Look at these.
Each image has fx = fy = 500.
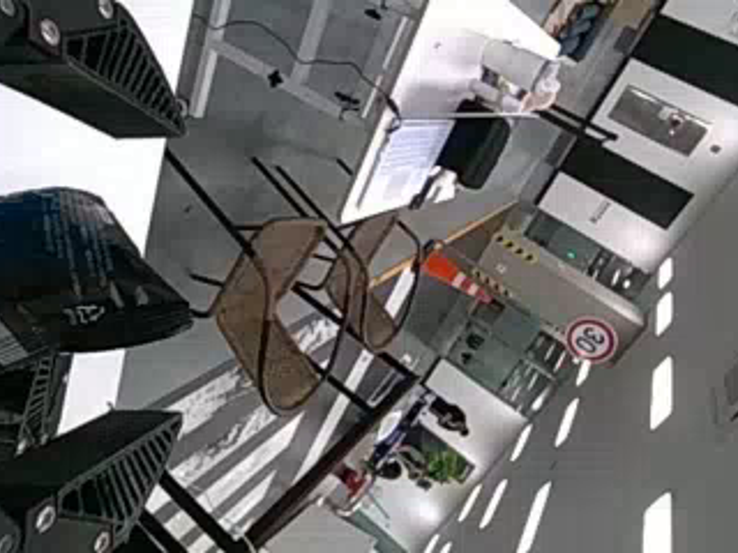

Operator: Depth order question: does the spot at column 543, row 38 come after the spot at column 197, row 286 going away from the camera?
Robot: nope
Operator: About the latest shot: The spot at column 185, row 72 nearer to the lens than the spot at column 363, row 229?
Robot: yep
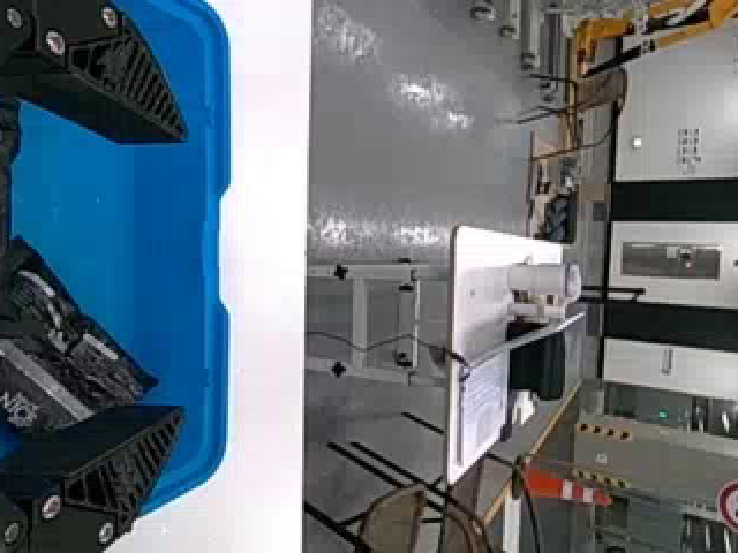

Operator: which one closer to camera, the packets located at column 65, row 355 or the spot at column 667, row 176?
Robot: packets located at column 65, row 355
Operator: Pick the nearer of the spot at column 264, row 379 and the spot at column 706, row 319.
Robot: spot at column 264, row 379
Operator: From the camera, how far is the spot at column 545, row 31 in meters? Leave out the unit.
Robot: 4.34
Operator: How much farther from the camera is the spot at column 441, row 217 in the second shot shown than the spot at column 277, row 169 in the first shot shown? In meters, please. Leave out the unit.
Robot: 0.76
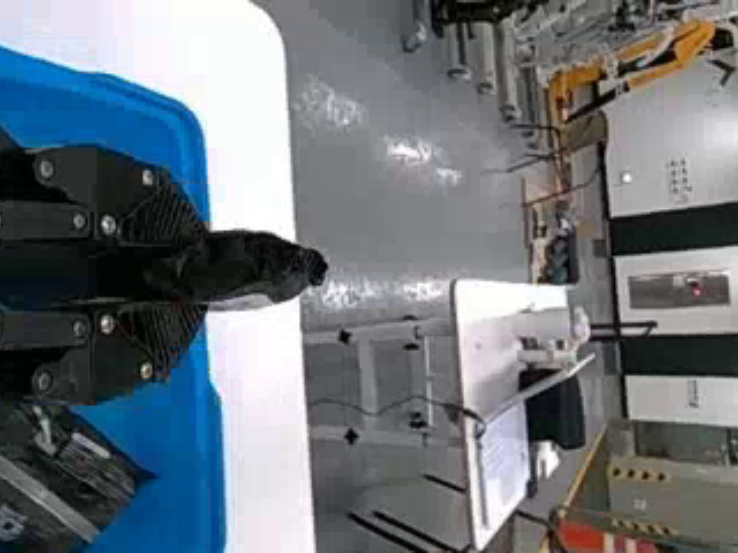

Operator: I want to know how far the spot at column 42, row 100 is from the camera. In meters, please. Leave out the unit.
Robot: 0.28
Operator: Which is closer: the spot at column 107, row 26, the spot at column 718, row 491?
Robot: spot at column 107, row 26
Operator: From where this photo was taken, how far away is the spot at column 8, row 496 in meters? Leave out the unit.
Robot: 0.26
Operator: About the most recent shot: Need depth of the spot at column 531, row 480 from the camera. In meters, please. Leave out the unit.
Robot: 1.42
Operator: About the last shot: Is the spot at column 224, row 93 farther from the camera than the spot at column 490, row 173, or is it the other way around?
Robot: spot at column 490, row 173
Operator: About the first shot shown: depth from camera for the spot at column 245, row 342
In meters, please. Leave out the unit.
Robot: 1.61
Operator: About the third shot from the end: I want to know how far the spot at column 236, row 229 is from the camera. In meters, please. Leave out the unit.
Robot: 1.41
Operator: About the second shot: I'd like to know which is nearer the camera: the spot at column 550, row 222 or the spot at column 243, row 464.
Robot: spot at column 243, row 464
